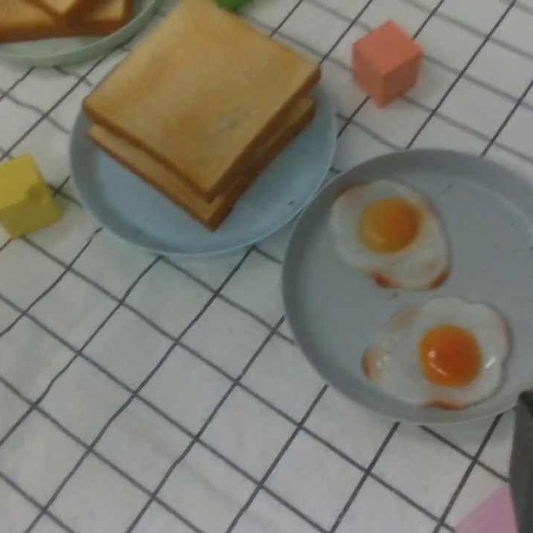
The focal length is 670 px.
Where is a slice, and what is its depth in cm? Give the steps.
Position in the image: (194, 97)
Edges: (148, 153), (253, 28)
Span in the image = √((253 − 148)² + (153 − 28)²) = 163 px
True span ≈ 11.5 cm
Distance = focal length × true span / span in the image = 670 × 11.5 / 163 = 47.3 cm
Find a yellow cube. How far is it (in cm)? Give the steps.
Position in the image: (23, 208)
Edges: (3, 163), (33, 230)
Span in the image = √((33 − 3)² + (230 − 163)²) = 73 px
True span ≈ 4.8 cm
Distance = focal length × true span / span in the image = 670 × 4.8 / 73 = 44.1 cm
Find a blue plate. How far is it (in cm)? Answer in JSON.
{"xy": [141, 217], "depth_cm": 46.6}
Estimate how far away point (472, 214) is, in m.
0.45
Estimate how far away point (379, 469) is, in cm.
38.8
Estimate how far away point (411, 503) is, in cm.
38.0
